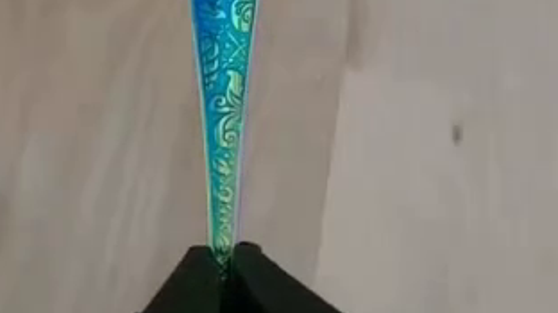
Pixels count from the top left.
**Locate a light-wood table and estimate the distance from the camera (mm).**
column 485, row 204, 186 mm

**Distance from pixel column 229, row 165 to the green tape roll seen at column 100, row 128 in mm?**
not visible

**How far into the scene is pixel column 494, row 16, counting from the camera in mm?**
207 mm

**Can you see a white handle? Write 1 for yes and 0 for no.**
0

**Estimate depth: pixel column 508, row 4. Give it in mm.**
209 mm

